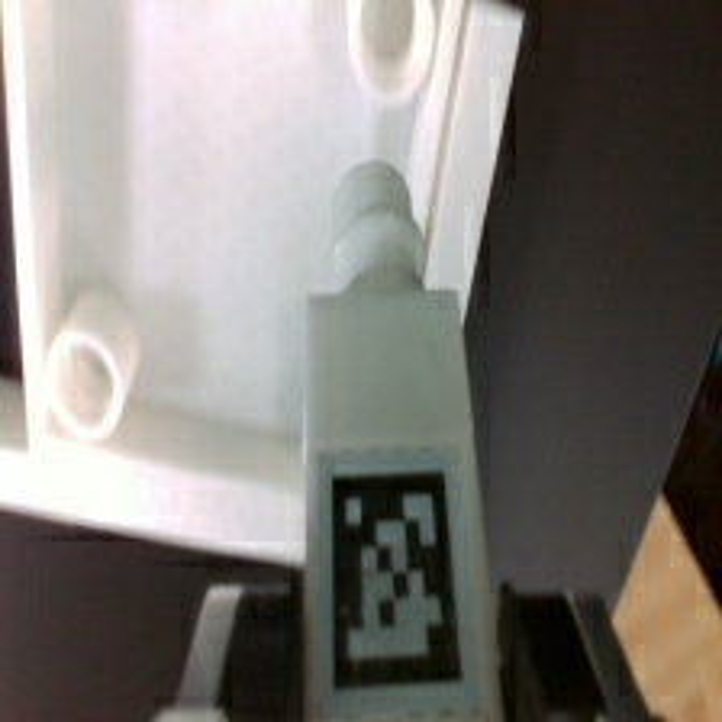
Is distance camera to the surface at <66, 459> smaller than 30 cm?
yep

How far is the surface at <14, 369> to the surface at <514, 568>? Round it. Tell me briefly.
The Euclidean distance from the surface at <14, 369> to the surface at <514, 568> measures 28 cm.

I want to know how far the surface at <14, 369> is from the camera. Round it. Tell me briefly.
The distance from the camera to the surface at <14, 369> is 25 cm.

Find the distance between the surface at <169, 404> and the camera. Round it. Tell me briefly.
From where the picture was taken, the surface at <169, 404> is about 26 cm away.

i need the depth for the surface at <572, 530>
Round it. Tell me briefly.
In camera coordinates, the surface at <572, 530> has a depth of 30 cm.

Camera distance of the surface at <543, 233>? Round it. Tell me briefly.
Looking through the camera, the surface at <543, 233> is about 25 cm away.

